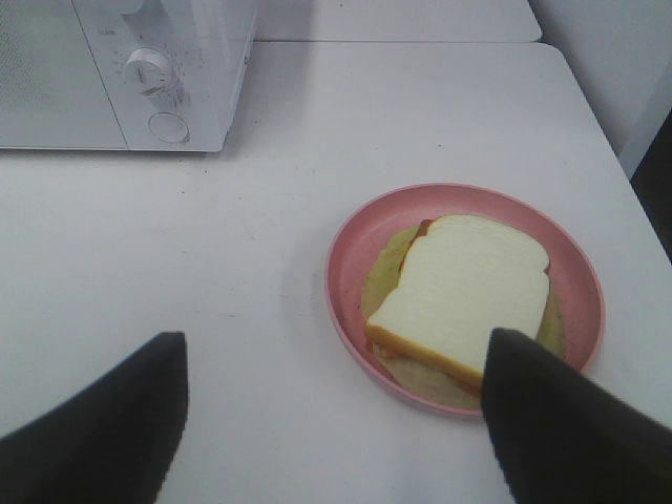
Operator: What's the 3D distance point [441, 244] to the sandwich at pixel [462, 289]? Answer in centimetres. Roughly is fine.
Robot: 4 cm
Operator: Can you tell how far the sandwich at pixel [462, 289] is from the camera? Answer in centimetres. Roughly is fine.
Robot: 37 cm
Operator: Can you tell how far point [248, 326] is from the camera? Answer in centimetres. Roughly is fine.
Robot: 41 cm
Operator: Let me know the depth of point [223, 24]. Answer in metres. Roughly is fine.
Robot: 0.51 m
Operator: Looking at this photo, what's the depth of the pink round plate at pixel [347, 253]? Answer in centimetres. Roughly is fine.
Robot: 44 cm
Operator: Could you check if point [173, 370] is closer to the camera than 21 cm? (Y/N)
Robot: Y
